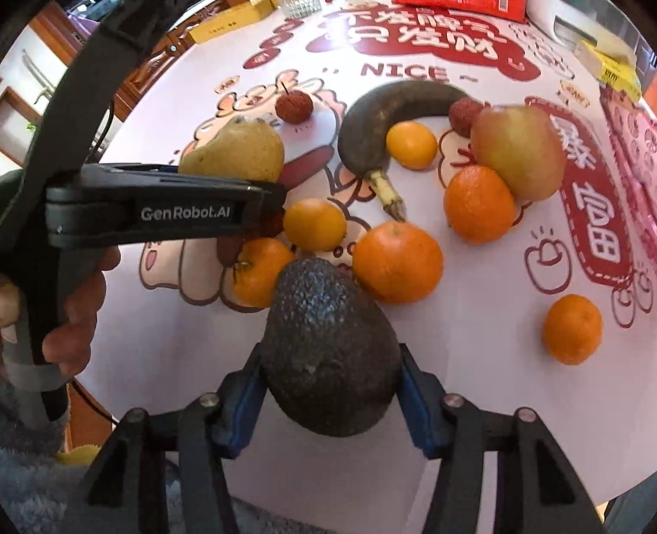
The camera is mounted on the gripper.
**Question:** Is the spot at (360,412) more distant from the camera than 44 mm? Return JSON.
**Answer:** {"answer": true}

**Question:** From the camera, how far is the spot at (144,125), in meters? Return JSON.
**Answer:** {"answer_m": 0.299}

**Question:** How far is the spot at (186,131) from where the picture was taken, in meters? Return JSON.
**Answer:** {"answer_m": 0.251}

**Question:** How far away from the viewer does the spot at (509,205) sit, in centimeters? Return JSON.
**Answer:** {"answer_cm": 11.8}

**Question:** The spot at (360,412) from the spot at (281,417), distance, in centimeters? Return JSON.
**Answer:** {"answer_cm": 7.6}

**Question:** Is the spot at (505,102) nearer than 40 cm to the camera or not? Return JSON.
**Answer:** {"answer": true}

